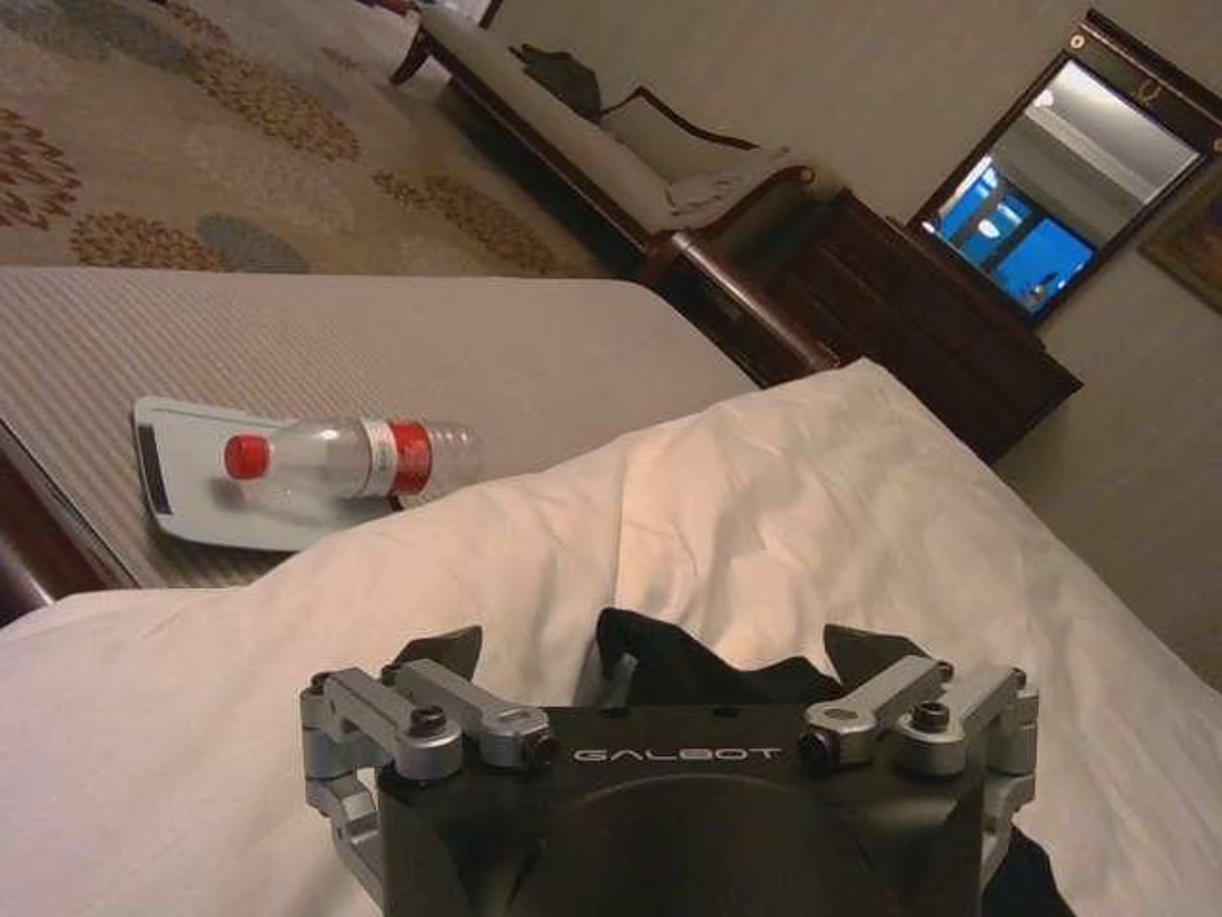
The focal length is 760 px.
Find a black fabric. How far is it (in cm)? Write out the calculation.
Location: (558, 71)
Endpoints: (524, 44), (600, 104)
Span in the image = sqrt((600 - 524)^2 + (104 - 44)^2) = 97 px
Physical span ≈ 45.4 cm
Distance = focal length * physical span / span in the image = 760 * 45.4 / 97 = 355.7 cm
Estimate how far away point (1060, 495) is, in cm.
321.4
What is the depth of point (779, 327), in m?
1.673
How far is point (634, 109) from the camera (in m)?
3.525
